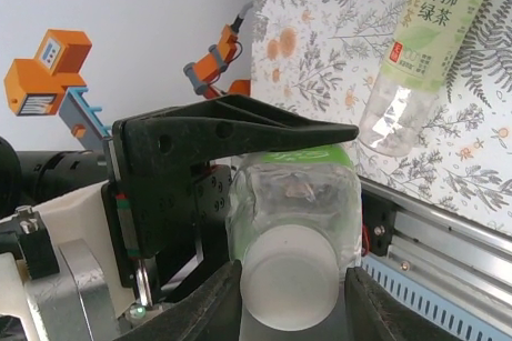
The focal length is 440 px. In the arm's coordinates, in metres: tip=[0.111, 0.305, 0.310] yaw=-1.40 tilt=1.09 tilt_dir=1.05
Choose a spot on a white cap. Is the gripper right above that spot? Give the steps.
White cap: at (290, 266)
Going straight down, the gripper lands at: (293, 273)
Gap right in the image ~ 0.008 m
Gap up in the image ~ 0.007 m
Image right, in the arm's axes = (cos(yaw), sin(yaw)) = (cos(-1.40), sin(-1.40)) = (0.170, -0.985)
Image up, in the arm's axes = (-sin(yaw), cos(yaw)) = (0.985, 0.170)
Move = gap right * image right + gap up * image up = 0.008 * (0.170, -0.985) + 0.007 * (0.985, 0.170) = (0.008, -0.007) m
Goal = tip + move = (0.111, 0.305) + (0.008, -0.007) = (0.119, 0.298) m
Distance to move = sqrt(0.008**2 + (-0.007)**2) = 0.011 m
Lined up (within 0.02 m)? 0.011 < 0.02, so yes
